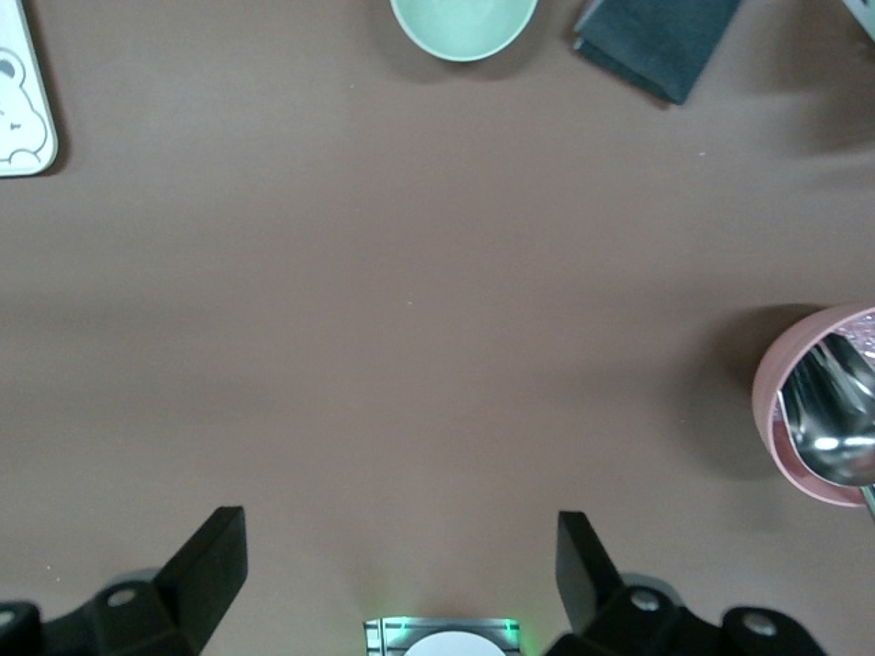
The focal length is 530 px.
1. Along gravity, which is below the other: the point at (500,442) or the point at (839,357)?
The one that's lower is the point at (500,442).
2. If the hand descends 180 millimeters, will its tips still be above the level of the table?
Yep
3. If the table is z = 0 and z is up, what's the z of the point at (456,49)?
Relative to the table, the height of the point at (456,49) is 18 millimeters.
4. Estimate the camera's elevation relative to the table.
The lens's height over the table is 532 millimeters.
